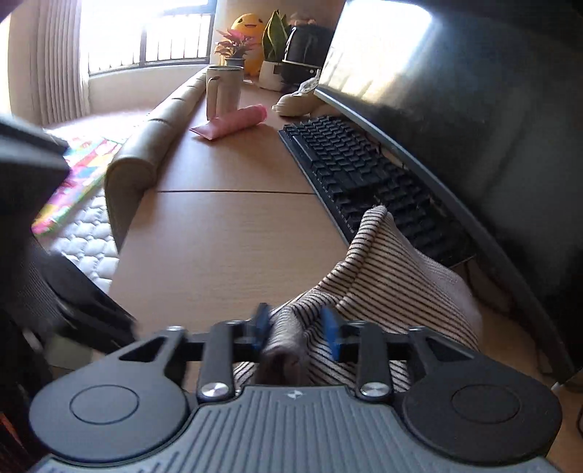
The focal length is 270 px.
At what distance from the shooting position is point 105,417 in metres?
0.038

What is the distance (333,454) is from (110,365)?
0.061 meters

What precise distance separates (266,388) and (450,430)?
4.2 centimetres

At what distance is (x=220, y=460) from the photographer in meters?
0.035

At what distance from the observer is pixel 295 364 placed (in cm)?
10.4

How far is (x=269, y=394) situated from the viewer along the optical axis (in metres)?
0.055

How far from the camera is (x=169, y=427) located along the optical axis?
0.133 ft

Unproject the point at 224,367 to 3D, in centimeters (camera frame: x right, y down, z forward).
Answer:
(-2.0, 3.2, 6.7)

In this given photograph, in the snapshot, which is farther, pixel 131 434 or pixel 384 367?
pixel 384 367

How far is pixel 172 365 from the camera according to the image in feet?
0.226

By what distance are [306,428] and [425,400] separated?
0.089 ft

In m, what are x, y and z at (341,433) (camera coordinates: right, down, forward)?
(0.008, 0.035, 0.043)

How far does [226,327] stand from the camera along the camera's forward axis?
96 millimetres

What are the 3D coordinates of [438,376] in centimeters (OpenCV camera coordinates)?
(3.6, 3.2, 5.7)

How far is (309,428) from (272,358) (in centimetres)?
6.2

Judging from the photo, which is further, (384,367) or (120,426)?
(384,367)

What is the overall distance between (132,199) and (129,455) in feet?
1.312

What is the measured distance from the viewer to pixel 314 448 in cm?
3.9

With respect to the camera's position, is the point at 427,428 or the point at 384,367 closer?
the point at 427,428

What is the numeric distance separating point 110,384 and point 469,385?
0.289ft

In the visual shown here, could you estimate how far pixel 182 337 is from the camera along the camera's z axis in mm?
85
